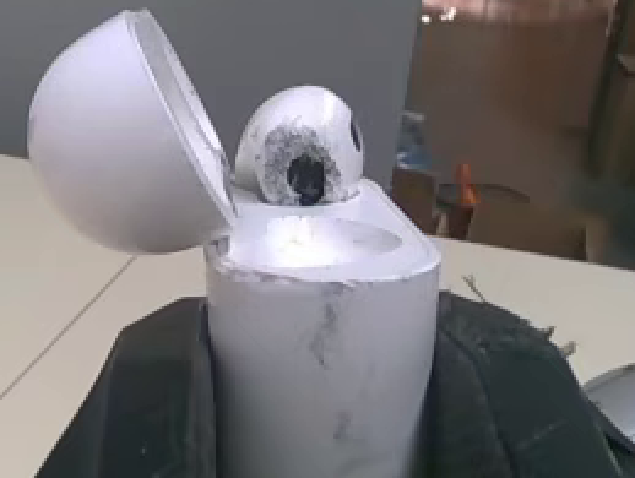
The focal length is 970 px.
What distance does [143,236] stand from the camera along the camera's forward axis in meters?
0.08

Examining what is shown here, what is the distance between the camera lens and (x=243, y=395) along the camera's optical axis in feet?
0.27

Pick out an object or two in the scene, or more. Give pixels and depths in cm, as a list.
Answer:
- glossy white earbud case [307, 393]: 8.1 cm

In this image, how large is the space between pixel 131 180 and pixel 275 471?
2.8cm

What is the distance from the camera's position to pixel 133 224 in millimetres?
82

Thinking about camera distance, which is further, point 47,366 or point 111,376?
point 47,366

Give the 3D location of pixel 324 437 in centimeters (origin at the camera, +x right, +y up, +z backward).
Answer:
(0.1, -1.7, -8.2)

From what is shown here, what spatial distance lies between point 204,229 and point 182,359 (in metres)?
0.01

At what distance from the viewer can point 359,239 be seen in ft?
0.28

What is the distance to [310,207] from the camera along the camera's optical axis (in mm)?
89

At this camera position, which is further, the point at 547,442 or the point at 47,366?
the point at 47,366

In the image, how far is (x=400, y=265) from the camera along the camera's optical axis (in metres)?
0.08

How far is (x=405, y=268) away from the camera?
0.08 meters

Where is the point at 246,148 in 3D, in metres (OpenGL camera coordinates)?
(-0.007, 0.008, -0.091)

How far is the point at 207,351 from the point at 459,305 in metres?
0.02

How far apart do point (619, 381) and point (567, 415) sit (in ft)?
0.73

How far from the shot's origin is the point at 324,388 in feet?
0.26
